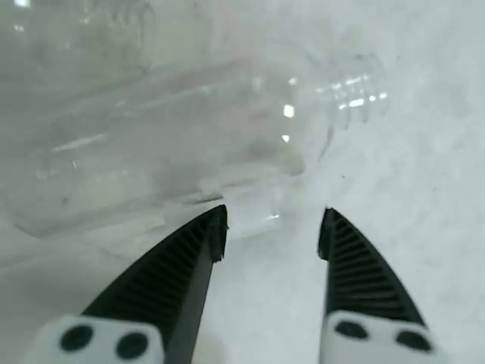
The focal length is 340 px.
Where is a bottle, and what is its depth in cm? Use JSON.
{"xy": [164, 142], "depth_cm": 13.4}
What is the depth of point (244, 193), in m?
0.143
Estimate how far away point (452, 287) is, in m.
0.157
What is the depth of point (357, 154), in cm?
13.4
